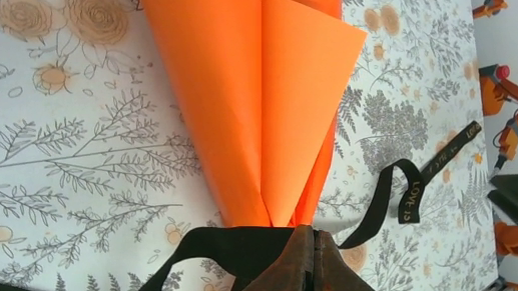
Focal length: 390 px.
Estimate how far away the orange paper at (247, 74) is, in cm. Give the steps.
True size ≈ 13.0 cm
Edges: (177, 96), (361, 41)
Apparent size = √((361 - 177)² + (96 - 41)²) = 192 px
Distance from the camera = focal length × true size / apparent size = 390 × 13.0 / 192 = 26.4 cm
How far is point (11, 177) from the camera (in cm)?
23.2
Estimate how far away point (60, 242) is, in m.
0.248
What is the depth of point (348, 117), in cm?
44.2
